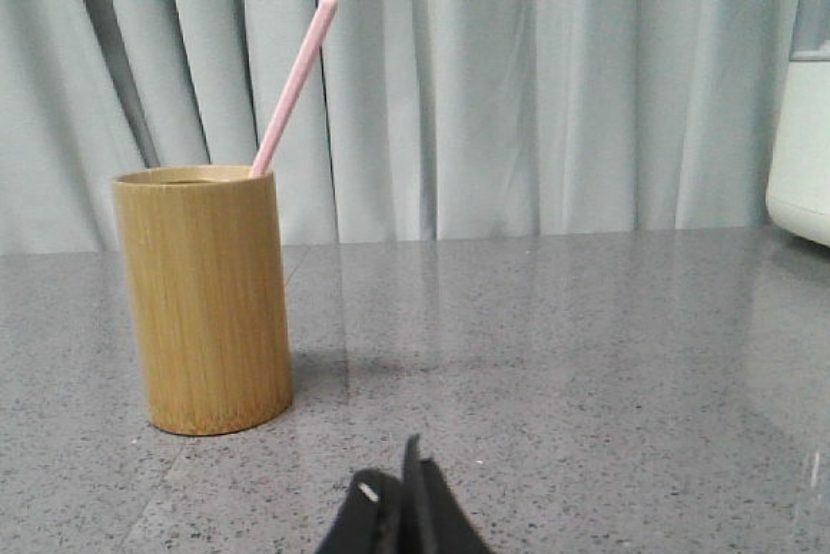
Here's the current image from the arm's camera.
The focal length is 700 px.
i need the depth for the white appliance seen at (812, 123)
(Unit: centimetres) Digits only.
58.3
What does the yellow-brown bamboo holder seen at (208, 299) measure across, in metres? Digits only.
0.078
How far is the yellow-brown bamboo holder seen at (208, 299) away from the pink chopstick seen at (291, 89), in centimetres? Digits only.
11.0
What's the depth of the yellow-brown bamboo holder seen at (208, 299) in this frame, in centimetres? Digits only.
34.6
